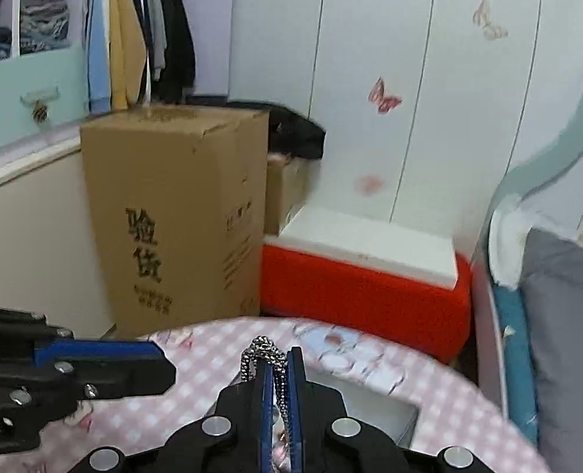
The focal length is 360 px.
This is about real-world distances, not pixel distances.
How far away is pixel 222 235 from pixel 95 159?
0.42 m

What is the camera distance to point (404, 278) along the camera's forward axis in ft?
3.78

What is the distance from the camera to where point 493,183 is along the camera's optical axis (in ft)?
3.99

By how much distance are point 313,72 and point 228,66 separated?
338 millimetres

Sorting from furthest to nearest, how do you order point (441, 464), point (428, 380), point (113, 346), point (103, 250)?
point (103, 250) > point (428, 380) > point (113, 346) > point (441, 464)

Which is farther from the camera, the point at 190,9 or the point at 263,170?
the point at 190,9

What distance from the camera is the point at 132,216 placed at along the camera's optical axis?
0.91 metres

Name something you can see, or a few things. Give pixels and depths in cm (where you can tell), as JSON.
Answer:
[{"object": "silver chain necklace", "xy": [257, 348]}, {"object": "pink checked tablecloth", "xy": [190, 354], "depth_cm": 35.8}]

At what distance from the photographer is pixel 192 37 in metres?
1.24

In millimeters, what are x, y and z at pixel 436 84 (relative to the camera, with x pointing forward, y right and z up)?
(1146, 519, 552)

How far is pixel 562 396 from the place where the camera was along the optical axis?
557 mm

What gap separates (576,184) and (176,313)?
151.1 centimetres

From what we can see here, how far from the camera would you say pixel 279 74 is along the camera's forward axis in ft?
4.31

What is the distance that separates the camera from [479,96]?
110.6 centimetres

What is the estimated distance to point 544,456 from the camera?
0.48m

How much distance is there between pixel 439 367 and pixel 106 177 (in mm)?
896

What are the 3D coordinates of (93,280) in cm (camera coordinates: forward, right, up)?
(106.6, -65.2, -13.6)
